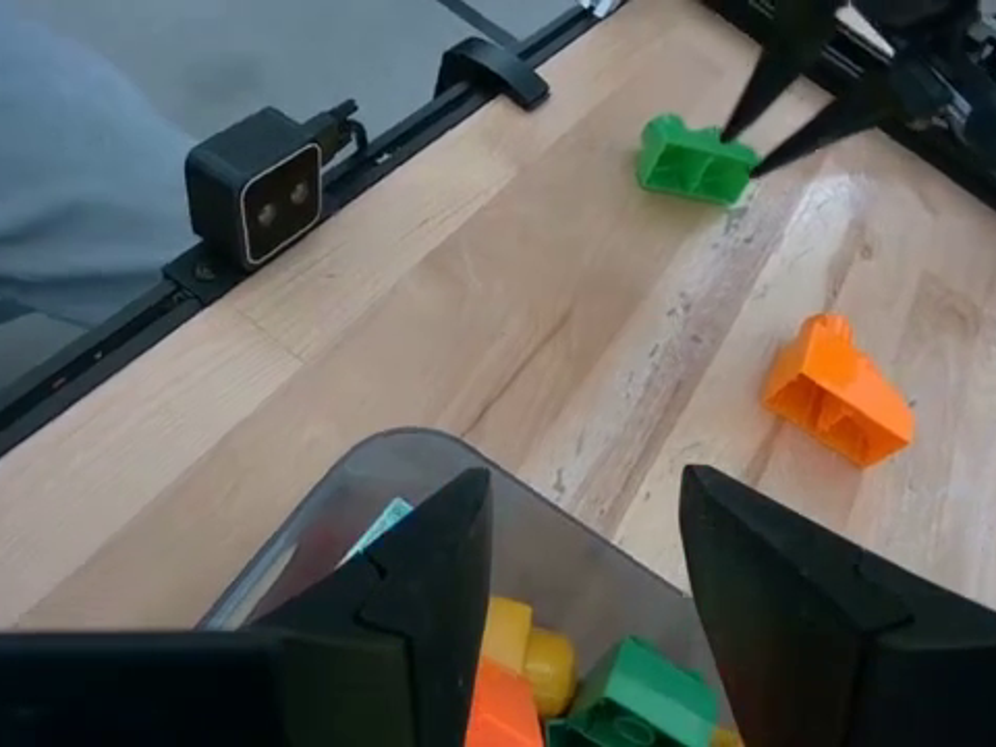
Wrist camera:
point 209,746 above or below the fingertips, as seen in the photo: Below.
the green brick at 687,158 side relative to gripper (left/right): Right.
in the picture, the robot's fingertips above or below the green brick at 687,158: Below.
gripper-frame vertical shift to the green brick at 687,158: Up by 0.038 m.
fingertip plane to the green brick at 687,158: 0.307 m.
